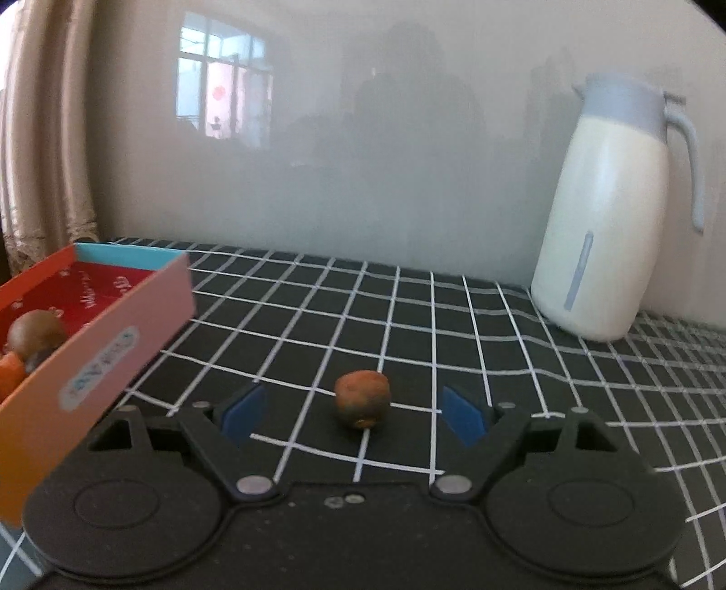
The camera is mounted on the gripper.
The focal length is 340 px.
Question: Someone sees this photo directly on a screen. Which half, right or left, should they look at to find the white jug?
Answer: right

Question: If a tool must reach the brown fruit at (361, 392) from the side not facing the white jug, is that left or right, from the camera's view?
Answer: left

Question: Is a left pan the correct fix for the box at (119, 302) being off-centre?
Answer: yes

